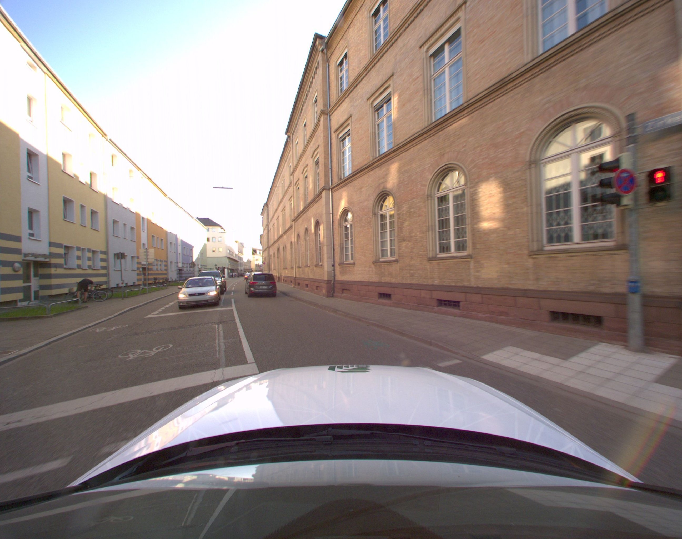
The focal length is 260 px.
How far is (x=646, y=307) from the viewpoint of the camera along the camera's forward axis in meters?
4.36

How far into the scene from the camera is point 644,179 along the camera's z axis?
4135 millimetres

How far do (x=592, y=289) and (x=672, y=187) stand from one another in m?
1.98

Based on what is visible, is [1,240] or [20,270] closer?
[1,240]

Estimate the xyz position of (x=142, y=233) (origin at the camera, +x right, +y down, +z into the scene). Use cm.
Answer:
(-2153, -366, 2701)

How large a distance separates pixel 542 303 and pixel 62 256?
22.1 m

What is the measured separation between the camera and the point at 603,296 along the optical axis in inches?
190

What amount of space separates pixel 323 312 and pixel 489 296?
5.89 metres

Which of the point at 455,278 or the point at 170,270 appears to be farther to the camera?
the point at 170,270

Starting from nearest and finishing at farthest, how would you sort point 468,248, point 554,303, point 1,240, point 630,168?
point 630,168, point 554,303, point 468,248, point 1,240

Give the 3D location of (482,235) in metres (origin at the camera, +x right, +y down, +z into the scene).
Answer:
(3.70, -0.87, 6.92)

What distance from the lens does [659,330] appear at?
4.26 metres

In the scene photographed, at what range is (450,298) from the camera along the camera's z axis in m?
7.69

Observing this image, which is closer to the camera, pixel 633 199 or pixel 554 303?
pixel 633 199

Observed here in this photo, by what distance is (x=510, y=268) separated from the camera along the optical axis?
631 cm

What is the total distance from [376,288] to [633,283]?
742 centimetres

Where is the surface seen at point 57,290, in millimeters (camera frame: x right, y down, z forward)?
(-15587, 1215, 13798)

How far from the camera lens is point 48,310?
34.9ft

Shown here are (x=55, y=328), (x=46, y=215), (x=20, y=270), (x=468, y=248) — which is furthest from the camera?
(x=46, y=215)

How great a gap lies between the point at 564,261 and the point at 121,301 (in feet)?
67.3

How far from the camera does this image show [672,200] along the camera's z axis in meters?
4.17

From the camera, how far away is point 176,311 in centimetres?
1118

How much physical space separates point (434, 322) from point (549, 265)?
2860mm
